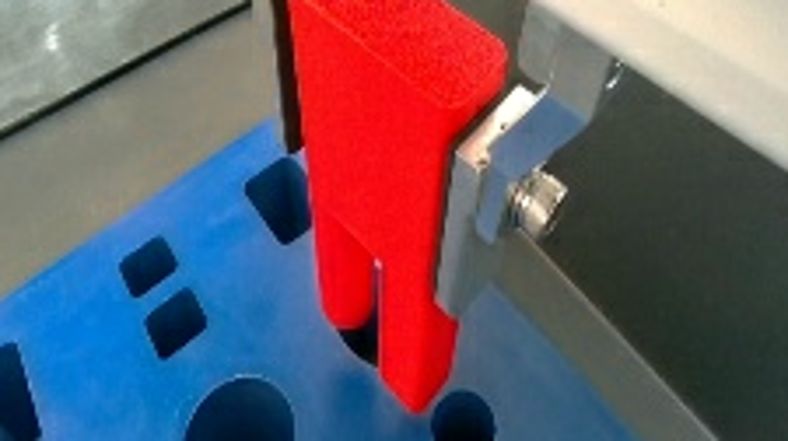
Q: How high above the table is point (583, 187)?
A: approx. 34 mm
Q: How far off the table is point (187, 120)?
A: approx. 0 mm
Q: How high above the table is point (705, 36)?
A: approx. 187 mm
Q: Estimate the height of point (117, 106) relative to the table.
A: approx. 0 mm
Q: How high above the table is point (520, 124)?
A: approx. 160 mm
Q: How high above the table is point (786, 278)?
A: approx. 58 mm
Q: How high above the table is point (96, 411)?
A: approx. 50 mm
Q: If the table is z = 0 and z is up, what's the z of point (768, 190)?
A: approx. 74 mm
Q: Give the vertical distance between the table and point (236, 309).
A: approx. 50 mm
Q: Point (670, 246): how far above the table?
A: approx. 40 mm
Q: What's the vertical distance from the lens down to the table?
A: approx. 226 mm
